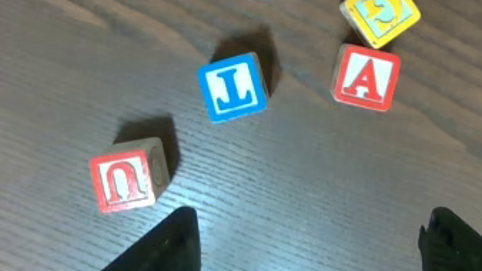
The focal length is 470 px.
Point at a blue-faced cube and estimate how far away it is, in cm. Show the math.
Position in the image: (230, 77)
Edge pixels: (202, 96), (263, 79)
Span in the image = √((263 − 202)² + (96 − 79)²) = 63 px
Actual span ≈ 3.2 cm
Depth = focal length × actual span / span in the image = 470 × 3.2 / 63 = 23.9 cm
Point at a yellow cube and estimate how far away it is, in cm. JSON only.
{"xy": [380, 10], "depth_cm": 23.9}
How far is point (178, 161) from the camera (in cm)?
27.2
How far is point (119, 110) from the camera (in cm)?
26.9
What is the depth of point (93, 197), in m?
0.272
